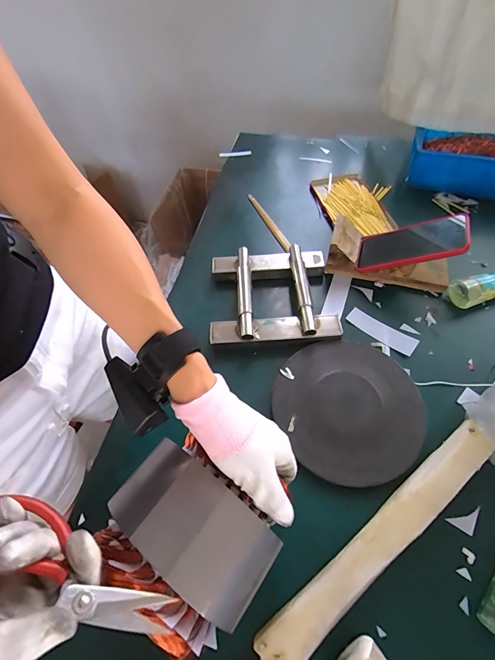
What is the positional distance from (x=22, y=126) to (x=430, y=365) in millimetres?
527

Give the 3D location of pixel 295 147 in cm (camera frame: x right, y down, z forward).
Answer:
(11.8, -45.1, 79.6)

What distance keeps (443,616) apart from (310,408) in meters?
0.238

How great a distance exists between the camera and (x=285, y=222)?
2.121 feet

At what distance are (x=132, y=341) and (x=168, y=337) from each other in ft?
0.124

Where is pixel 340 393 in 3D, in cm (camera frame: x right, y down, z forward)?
(12.9, 8.7, 45.6)

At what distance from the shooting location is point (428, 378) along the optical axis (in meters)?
0.467

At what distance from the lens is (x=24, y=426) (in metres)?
0.405

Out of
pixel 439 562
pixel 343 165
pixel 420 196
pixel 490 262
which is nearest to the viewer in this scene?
pixel 439 562

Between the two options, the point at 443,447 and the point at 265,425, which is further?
the point at 443,447

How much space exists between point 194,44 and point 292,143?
2.900 ft

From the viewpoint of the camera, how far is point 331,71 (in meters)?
0.929

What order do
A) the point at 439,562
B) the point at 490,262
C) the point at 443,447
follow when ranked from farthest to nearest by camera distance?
the point at 490,262
the point at 443,447
the point at 439,562

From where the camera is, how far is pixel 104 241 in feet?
0.929

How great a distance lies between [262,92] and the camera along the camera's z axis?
48.33 inches

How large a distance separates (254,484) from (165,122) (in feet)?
5.517

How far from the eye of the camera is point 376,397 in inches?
17.66

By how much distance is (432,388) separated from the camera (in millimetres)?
462

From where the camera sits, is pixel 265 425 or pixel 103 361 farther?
pixel 103 361

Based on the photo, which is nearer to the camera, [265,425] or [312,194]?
[265,425]

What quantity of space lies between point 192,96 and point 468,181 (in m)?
1.236

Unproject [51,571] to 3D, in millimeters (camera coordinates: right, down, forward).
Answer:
(-131, 162, 231)

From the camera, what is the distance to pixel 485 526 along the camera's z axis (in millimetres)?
370
